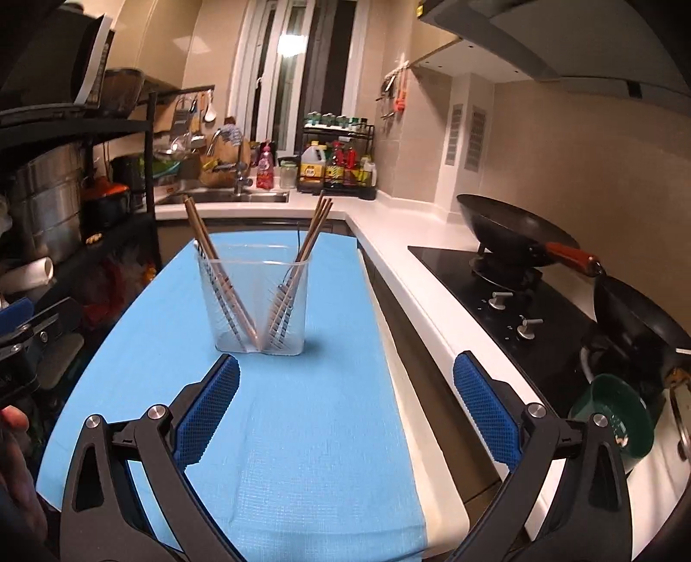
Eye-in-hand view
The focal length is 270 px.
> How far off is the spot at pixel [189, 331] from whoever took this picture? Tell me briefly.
Around 39.0cm.
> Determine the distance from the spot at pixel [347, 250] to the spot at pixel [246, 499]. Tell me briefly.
Around 67.4cm.
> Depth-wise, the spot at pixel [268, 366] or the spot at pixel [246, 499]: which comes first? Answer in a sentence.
That would be the spot at pixel [246, 499].
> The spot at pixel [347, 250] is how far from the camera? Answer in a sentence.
It's roughly 77.2cm from the lens.
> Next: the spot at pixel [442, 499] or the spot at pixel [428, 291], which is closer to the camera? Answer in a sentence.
The spot at pixel [442, 499] is closer.
